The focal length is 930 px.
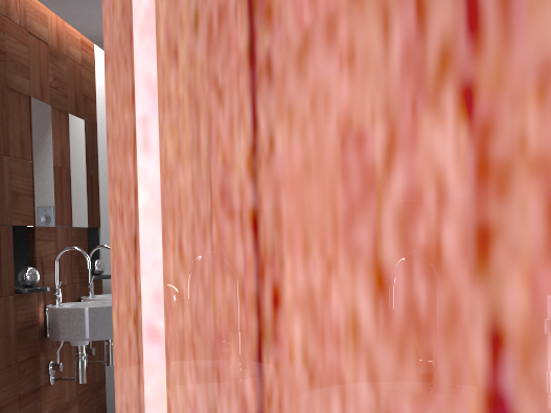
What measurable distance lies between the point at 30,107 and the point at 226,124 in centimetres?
310

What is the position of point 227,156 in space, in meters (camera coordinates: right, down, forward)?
(-0.02, -0.02, 0.38)

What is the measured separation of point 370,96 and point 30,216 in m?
3.20

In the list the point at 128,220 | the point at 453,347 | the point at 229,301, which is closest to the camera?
the point at 453,347

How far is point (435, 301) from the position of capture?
23 cm

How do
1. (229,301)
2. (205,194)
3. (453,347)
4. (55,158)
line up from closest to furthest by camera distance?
(453,347), (229,301), (205,194), (55,158)

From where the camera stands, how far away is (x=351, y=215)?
0.27 m

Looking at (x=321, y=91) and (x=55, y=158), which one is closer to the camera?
(x=321, y=91)

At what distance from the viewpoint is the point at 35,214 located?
10.9ft

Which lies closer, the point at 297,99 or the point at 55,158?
the point at 297,99

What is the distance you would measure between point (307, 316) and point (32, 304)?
3.16 m

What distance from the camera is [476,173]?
21 cm

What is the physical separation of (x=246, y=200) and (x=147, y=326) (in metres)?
0.18

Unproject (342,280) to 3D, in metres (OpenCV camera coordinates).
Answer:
(0.02, 0.02, 0.28)

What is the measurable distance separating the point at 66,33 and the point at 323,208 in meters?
3.20

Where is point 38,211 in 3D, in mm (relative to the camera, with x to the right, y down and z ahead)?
(-849, 20, 3329)

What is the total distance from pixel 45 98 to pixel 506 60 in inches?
129

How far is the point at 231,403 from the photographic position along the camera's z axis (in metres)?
0.38

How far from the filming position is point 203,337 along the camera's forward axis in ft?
1.35

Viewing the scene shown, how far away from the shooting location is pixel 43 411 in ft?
10.9

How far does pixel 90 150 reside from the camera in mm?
3323

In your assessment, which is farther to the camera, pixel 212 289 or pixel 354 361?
pixel 212 289

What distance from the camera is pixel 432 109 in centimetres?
23
